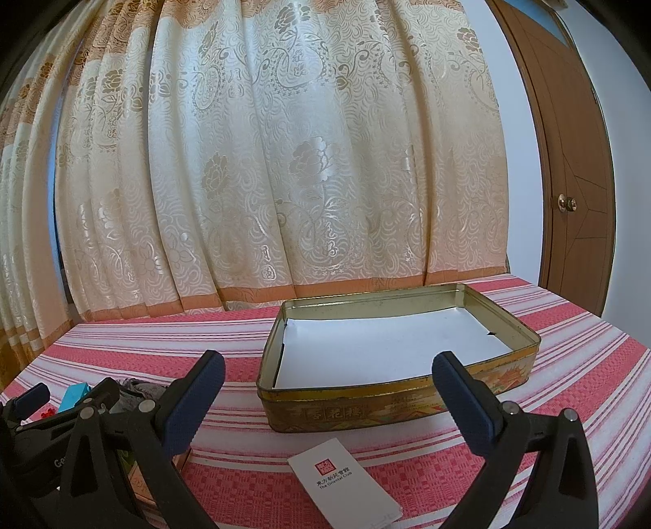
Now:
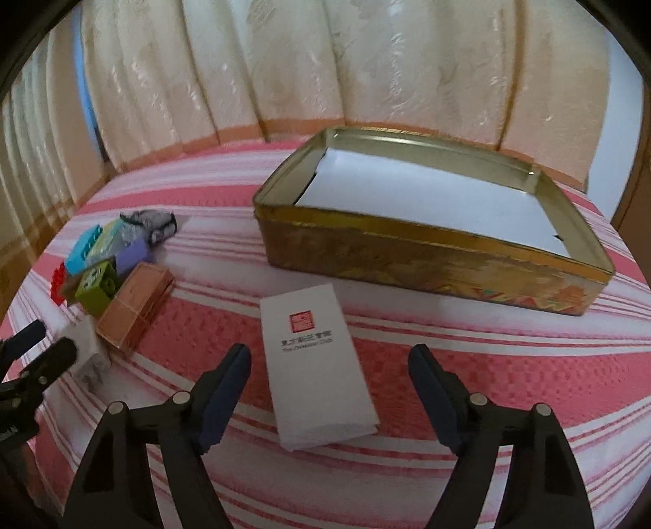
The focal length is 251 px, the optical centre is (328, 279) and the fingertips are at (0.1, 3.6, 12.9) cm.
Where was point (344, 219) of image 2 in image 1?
[334, 392]
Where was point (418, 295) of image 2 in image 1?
[395, 426]
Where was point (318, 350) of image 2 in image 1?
[345, 481]
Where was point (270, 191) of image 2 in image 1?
[262, 374]
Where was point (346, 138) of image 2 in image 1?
[303, 309]
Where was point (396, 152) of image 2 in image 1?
[345, 313]
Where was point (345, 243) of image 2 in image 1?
[335, 407]
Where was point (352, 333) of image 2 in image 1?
[361, 465]
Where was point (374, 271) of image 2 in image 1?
[359, 420]
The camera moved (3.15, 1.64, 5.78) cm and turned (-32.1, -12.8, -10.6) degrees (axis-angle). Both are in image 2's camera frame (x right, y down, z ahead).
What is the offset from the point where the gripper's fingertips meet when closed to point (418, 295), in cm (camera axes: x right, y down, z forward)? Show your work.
In image 1: (395, 426)
Lens distortion: large, but it mostly cancels out here
Without the rotation = (395, 426) rotated by (32.1, 12.8, 10.6) degrees = (430, 289)
Parallax in x = 430 − 418 = 12 px
Pixels from centre = 430 − 328 = 102 px
Depth = (focal length × move right − pixels from centre × move ahead) / parallax = (251 × 3.15 − 102 × 5.78) / 12 = (790.65 − 589.56) / 12 = 201.09 / 12 = 16.8 cm
Right of the camera ≈ 6.3 cm
Down from the camera ≈ 1.1 cm
From the fingertips = (right, down, depth) − fingertips = (6.3, 1.1, 16.8) − (0.1, 3.6, 12.9) = (6.2, -2.5, 3.9) cm
Between the fingers? no
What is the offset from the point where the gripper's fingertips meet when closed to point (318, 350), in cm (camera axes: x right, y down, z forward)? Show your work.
In image 1: (345, 481)
Lens distortion: too large to triangulate
Depth ≈ 11.0 cm
Right of the camera = (x − centre x) × depth / focal length = (318 − 328) × 11.0 / 251 = -0.4 cm
Down from the camera = (y − centre y) × depth / focal length = (350 − 279) × 11.0 / 251 = 3.1 cm
From the fingertips = (right, down, depth) − fingertips = (-0.4, 3.1, 11.0) − (0.1, 3.6, 12.9) = (-0.5, -0.5, -1.9) cm
Between the fingers? yes
